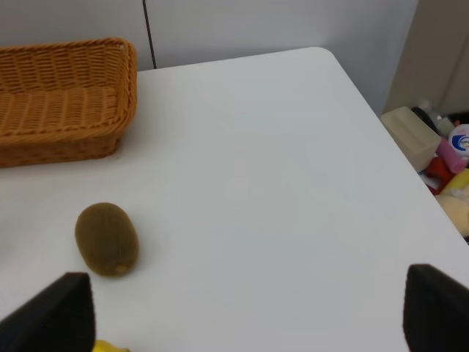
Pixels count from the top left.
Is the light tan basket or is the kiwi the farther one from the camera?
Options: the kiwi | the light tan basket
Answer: the light tan basket
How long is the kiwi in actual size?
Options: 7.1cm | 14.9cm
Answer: 7.1cm
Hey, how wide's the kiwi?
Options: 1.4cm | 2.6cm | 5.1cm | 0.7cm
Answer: 5.1cm
